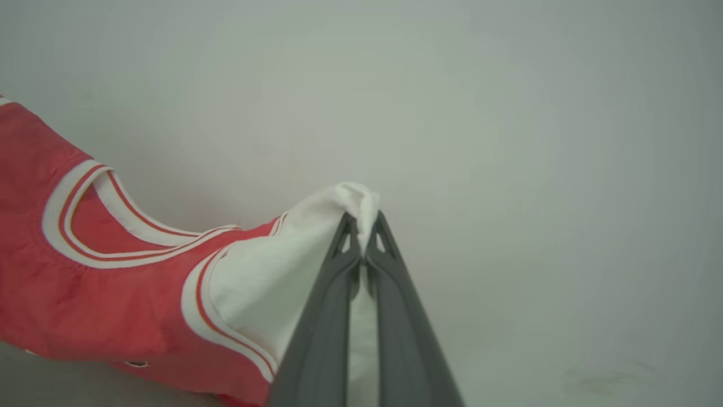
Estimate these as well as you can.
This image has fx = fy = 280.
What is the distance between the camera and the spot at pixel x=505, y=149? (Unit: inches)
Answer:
Approximately 10.2 in.
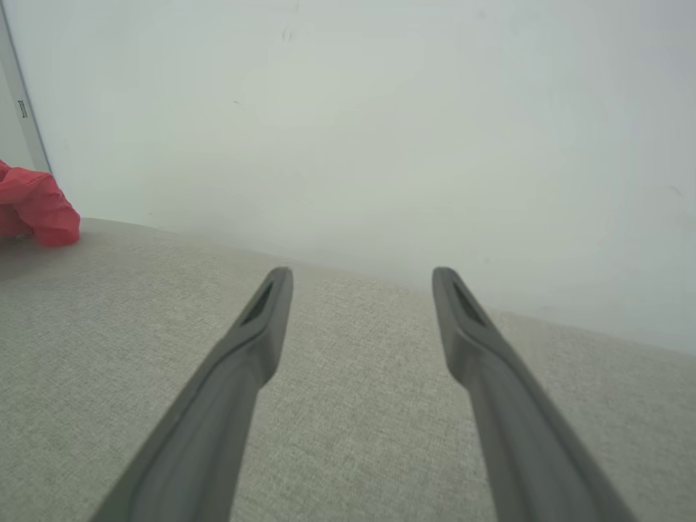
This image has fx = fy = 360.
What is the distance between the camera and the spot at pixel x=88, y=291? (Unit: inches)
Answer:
Approximately 13.7 in.
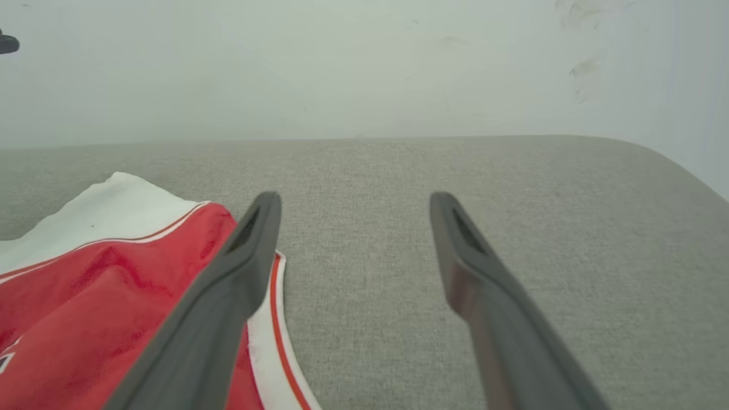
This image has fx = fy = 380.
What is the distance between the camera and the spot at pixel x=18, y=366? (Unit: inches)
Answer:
Approximately 5.8 in.
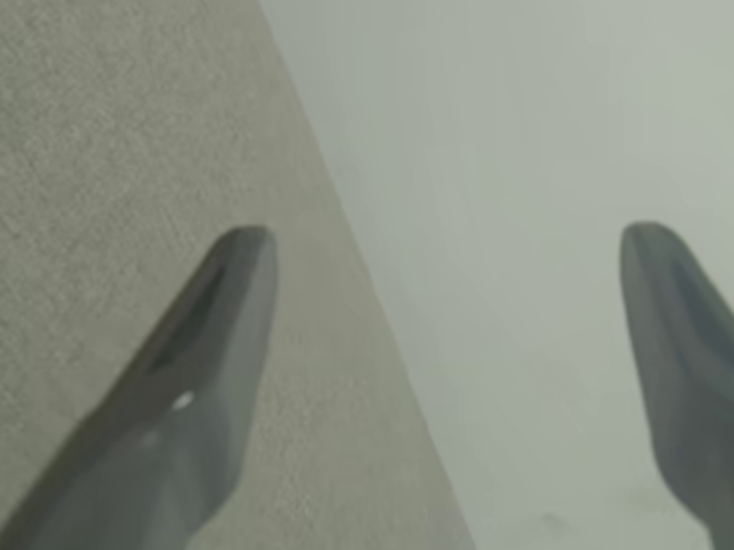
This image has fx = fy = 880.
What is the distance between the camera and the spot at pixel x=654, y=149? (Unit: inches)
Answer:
Approximately 25.8 in.
